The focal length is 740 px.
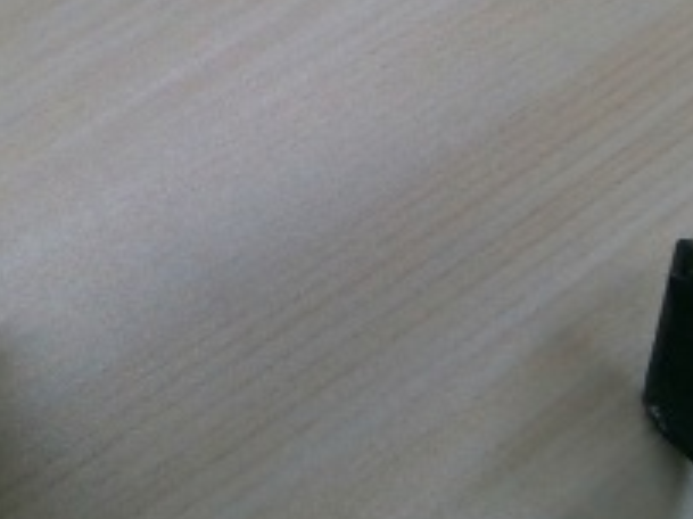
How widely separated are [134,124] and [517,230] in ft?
0.211

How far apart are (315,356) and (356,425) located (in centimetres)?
1.1

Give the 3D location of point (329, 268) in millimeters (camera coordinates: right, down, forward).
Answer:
(-3, 1, 116)

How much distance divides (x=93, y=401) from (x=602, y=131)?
0.303 ft

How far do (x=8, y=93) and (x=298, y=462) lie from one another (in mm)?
77

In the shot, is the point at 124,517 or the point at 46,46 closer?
the point at 124,517

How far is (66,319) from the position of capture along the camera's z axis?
107 millimetres

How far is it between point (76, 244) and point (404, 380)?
2.13 inches

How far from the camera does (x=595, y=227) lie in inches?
4.93

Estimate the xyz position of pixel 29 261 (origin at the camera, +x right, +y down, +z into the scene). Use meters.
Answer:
(-0.049, 0.000, 0.109)

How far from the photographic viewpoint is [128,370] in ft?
0.347

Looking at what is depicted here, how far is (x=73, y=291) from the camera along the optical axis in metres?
0.109

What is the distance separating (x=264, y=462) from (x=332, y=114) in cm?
5.8

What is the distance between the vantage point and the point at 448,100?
127 mm

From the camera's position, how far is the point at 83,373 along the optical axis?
0.343 ft

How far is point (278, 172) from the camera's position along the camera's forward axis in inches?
4.76

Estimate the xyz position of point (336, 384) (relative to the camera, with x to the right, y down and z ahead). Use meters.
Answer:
(-0.002, 0.018, 0.110)

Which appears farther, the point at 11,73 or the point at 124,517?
the point at 11,73

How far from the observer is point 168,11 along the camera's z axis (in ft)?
0.425

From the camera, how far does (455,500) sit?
10.7cm
